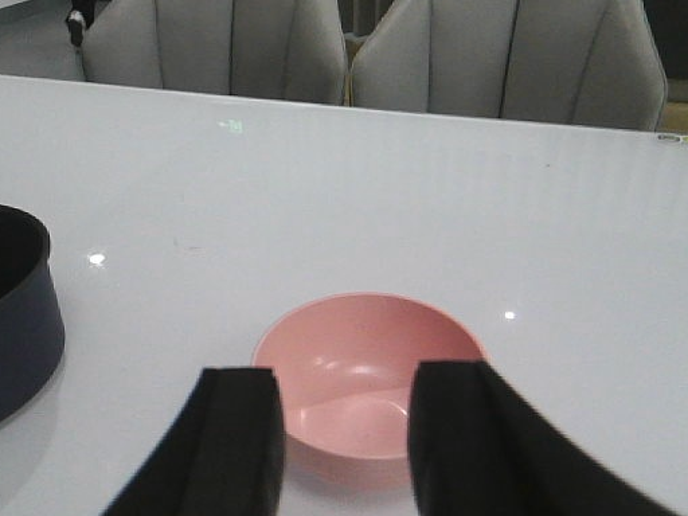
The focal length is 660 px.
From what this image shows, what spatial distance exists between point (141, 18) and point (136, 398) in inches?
36.89

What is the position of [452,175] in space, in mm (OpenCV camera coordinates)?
(117, -90, 718)

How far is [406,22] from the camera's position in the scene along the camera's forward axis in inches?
42.61

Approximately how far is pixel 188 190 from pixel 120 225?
90mm

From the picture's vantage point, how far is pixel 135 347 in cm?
47.3

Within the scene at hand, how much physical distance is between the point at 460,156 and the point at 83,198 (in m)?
0.412

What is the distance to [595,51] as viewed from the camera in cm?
101.9

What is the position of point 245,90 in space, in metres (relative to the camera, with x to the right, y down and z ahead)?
(-0.186, -0.315, 1.231)

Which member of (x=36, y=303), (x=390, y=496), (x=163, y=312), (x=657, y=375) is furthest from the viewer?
(x=163, y=312)

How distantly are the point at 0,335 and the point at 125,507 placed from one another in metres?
0.345

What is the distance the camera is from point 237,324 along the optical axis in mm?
496

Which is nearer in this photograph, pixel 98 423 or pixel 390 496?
pixel 390 496

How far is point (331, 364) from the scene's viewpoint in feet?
1.387

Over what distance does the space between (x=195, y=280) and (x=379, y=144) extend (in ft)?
1.093

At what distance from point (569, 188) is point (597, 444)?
0.349 m

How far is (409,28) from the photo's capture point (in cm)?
108.5

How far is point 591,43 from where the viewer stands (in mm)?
1025

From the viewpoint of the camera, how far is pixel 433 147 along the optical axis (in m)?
0.786

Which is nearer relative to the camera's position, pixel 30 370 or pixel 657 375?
pixel 30 370

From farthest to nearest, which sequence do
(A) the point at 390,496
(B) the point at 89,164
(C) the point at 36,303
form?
1. (B) the point at 89,164
2. (C) the point at 36,303
3. (A) the point at 390,496

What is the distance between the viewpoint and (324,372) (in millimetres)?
421

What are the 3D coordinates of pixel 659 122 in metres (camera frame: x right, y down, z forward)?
(0.451, -0.194, 0.958)

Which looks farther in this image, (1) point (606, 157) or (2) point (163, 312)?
(1) point (606, 157)
